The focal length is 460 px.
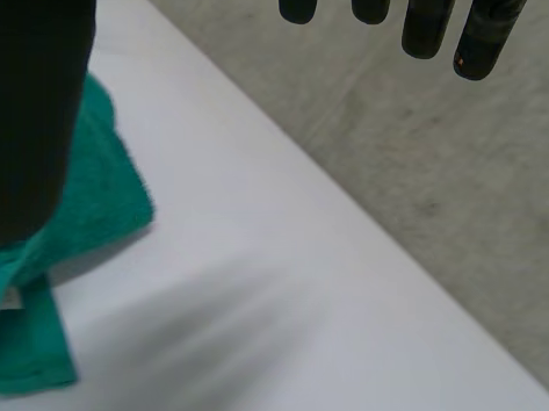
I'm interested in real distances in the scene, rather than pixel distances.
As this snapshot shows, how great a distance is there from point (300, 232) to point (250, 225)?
72mm

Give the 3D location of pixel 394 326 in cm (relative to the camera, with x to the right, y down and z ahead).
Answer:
(13.0, 13.1, 50.2)

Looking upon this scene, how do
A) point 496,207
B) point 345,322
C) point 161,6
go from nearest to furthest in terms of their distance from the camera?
point 345,322 < point 496,207 < point 161,6

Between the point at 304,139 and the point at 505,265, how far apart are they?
34.0 cm

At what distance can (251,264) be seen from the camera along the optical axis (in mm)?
443

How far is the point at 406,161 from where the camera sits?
0.651 meters

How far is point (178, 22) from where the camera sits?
81.1cm

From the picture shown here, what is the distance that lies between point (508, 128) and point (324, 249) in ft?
0.946

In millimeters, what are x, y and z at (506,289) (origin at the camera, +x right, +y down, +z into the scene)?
(312, 113, 613)

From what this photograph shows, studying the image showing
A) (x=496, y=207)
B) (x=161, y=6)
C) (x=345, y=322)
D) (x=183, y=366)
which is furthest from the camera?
(x=161, y=6)

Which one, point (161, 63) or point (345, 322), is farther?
point (161, 63)

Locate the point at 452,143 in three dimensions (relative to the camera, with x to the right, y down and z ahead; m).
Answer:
(0.242, -0.085, 0.615)

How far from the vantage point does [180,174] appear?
0.482 metres

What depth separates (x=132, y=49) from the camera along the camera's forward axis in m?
0.633

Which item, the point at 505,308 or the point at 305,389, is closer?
the point at 305,389

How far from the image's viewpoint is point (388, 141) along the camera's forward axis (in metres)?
0.659

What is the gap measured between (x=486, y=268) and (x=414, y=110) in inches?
9.36

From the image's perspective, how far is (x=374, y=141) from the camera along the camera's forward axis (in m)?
0.670

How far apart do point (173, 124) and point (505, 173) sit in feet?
1.404

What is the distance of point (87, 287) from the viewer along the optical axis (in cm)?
33.3

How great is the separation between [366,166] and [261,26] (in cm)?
28.7

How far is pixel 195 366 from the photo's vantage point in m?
0.337
